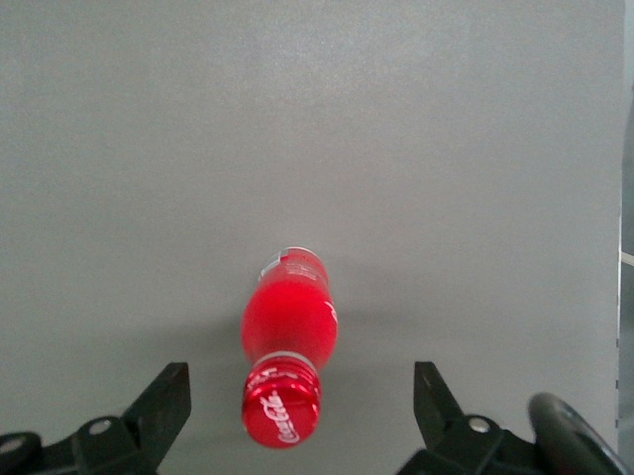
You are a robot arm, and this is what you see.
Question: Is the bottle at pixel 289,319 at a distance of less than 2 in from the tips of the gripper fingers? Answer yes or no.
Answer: Yes

